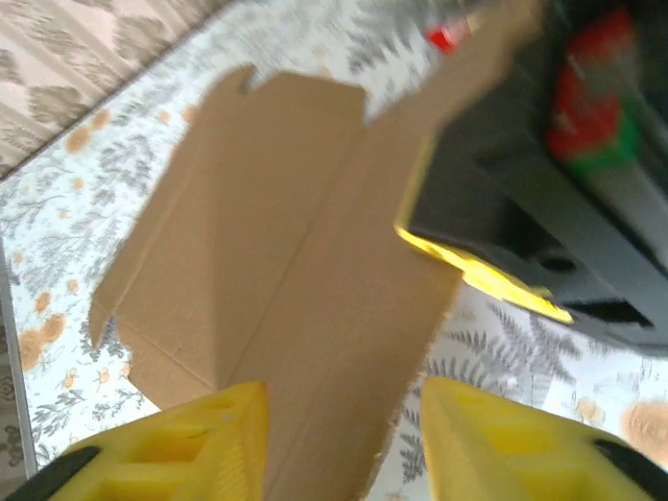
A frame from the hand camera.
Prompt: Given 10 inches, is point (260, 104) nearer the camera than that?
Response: no

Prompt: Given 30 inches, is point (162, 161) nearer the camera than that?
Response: yes

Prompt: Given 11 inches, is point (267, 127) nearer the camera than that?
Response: no

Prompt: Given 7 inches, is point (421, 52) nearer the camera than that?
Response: no

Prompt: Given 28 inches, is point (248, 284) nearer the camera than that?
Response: yes

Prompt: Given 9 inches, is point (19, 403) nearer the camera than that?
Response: no

